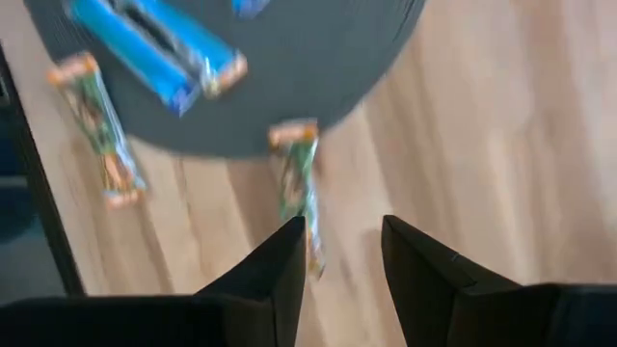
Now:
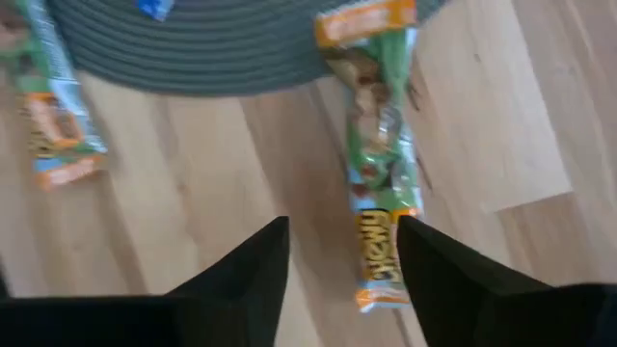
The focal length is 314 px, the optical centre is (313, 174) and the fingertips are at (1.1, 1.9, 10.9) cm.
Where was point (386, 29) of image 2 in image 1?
[302, 141]
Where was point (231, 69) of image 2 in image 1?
[221, 147]
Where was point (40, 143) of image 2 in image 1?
[109, 182]
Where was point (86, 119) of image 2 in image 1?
[133, 166]
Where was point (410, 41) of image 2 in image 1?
[314, 148]
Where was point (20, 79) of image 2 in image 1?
[99, 147]
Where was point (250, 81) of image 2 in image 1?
[231, 154]
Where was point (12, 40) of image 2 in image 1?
[94, 124]
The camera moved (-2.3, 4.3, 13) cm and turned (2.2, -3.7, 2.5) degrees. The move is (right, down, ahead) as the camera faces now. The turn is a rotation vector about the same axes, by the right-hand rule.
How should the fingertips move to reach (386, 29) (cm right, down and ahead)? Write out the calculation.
In image 1: (302, 141)
Lens distortion: small
Corrected for the turn = (302, 141) rotated by (-2.2, 3.7, -2.5) degrees = (321, 153)
Disparity in y = 153 - 29 = 124 px
Pixels from centre = 153 - 174 = -21 px
Depth = (focal length · move down - pixels from centre · move ahead) / disparity = (314 · 4.3 - (-21) · 13) / 124 = (1350.2 - (-273)) / 124 = 1623.2 / 124 = 13.1 cm
Right of the camera = (x - centre x) · depth / focal length = (386 - 313) · 13.1 / 314 = 3.0 cm
Down from the camera = (y - centre y) · depth / focal length = (29 - 174) · 13.1 / 314 = -6.0 cm
From the fingertips = (right, down, depth) - fingertips = (3.0, -6.0, 13.1) - (1.1, 1.9, 10.9) = (1.9, -7.9, 2.2) cm
Would closing now pinch that exact spot? no
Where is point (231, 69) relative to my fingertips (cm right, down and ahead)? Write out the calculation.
In image 1: (221, 147)
Lens distortion: small
Corrected for the turn = (221, 147) rotated by (-2.2, 3.7, -2.5) degrees = (242, 163)
Disparity in y = 163 - 69 = 94 px
Pixels from centre = 163 - 174 = -11 px
Depth = (focal length · move down - pixels from centre · move ahead) / disparity = (314 · 4.3 - (-11) · 13) / 94 = (1350.2 - (-143)) / 94 = 1493.2 / 94 = 15.9 cm
Right of the camera = (x - centre x) · depth / focal length = (231 - 313) · 15.9 / 314 = -4.2 cm
Down from the camera = (y - centre y) · depth / focal length = (69 - 174) · 15.9 / 314 = -5.3 cm
From the fingertips = (right, down, depth) - fingertips = (-4.2, -5.3, 15.9) - (1.1, 1.9, 10.9) = (-5.3, -7.2, 5.0) cm
Would closing now pinch that exact spot? no
